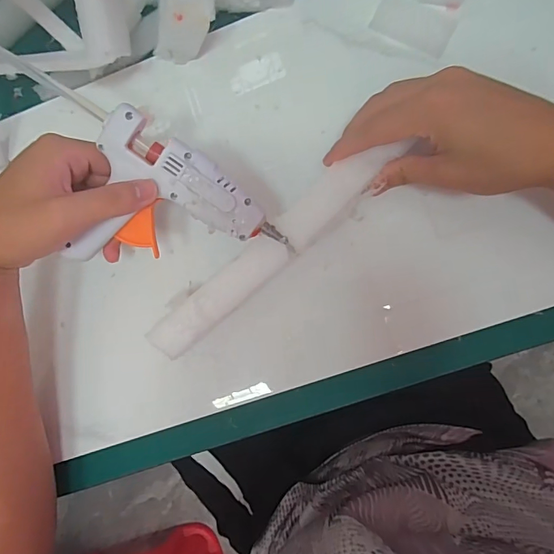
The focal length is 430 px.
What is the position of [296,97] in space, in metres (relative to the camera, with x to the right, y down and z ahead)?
(0.014, -0.147, 0.343)

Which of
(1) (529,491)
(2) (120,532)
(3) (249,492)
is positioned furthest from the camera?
(2) (120,532)

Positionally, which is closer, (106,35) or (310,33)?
(106,35)

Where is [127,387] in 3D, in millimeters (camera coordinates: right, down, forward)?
(-124, 89, 347)

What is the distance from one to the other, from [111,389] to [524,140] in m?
0.34

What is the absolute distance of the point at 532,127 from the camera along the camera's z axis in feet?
0.79

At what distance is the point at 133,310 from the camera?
1.150 feet

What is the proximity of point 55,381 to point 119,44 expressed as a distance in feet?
0.90

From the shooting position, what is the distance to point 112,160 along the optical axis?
0.885 ft

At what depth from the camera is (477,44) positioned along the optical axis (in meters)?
0.33

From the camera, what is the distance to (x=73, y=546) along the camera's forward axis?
3.623ft

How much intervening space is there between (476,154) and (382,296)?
12.0cm

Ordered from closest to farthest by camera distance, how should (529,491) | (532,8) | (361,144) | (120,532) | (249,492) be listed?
1. (361,144)
2. (532,8)
3. (529,491)
4. (249,492)
5. (120,532)

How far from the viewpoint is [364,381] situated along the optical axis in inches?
13.20

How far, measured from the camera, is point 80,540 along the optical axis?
1.11 meters

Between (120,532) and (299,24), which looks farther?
(120,532)

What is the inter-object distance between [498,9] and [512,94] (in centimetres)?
13.4

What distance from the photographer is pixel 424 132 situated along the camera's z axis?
0.868ft

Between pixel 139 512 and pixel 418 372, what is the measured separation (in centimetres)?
104.4

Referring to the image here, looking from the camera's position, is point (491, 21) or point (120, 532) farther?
point (120, 532)

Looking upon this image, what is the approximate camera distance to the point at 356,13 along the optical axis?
338 mm

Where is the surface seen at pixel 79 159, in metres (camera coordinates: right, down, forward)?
(-0.127, -0.076, 0.262)

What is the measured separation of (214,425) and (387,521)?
0.15 m
